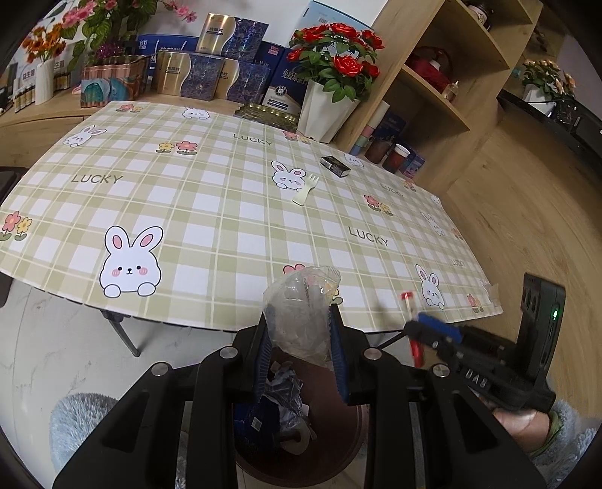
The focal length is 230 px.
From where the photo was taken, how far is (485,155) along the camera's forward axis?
665mm

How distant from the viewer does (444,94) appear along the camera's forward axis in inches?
23.75

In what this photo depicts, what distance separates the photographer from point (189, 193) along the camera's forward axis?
0.949 ft

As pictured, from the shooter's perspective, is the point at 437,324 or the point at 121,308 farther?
the point at 437,324

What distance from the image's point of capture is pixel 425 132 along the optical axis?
84.5 centimetres

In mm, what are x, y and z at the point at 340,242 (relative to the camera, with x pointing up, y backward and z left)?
(12, -354, -63)

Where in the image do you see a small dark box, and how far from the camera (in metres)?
(335, 166), 0.503 metres

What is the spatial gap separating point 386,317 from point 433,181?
2.570 feet

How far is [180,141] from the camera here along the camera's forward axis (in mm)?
361

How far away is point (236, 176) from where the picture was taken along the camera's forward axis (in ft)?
1.16

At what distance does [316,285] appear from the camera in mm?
138

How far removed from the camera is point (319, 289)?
0.451 ft

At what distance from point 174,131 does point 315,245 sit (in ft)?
1.20

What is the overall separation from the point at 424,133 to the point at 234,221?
995mm

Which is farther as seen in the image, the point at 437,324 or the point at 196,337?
the point at 196,337

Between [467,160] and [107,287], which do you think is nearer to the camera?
[107,287]

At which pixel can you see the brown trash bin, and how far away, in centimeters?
[331,444], 33.1 centimeters

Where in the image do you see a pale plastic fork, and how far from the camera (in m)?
[306, 190], 0.403 m

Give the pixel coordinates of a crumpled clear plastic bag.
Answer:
[301, 312]

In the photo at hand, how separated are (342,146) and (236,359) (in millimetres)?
765

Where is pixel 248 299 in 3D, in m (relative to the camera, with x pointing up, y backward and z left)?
(-0.051, -0.232, 0.052)
